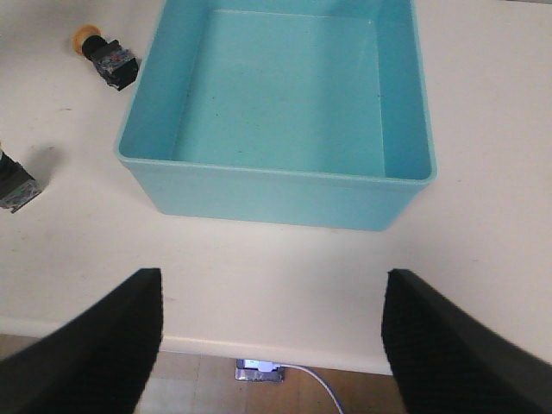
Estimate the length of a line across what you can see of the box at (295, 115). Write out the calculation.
Actual size ≈ 23.7 cm
Endpoints: (128, 115), (427, 115)
Size in pixels = 427 - 128 = 299 px
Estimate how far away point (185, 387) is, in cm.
97.2
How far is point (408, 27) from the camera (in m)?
0.404
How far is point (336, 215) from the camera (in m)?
0.375
